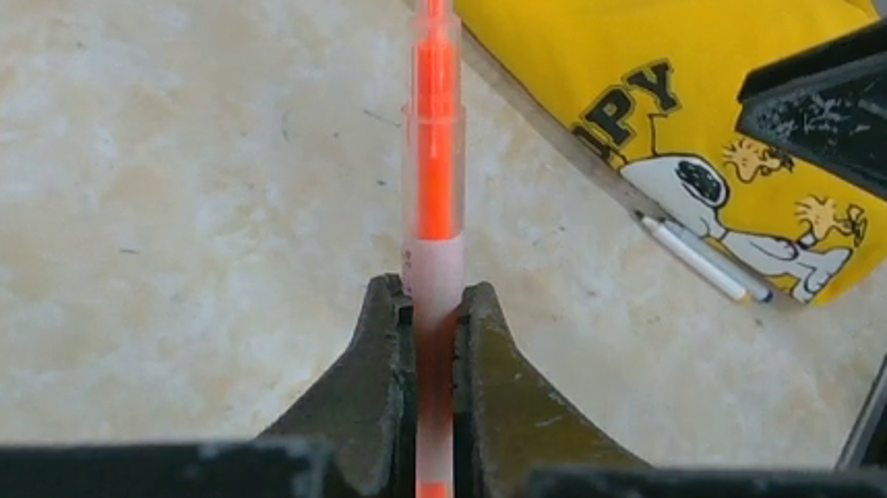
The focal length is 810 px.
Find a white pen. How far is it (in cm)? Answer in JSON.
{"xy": [683, 244], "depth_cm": 48.5}
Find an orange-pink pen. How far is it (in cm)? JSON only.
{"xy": [435, 114], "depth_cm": 11.7}
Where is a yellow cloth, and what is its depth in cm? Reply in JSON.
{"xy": [631, 3], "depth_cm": 48.4}
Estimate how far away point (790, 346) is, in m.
0.50
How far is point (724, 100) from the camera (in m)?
0.47
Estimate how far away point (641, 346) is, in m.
0.46
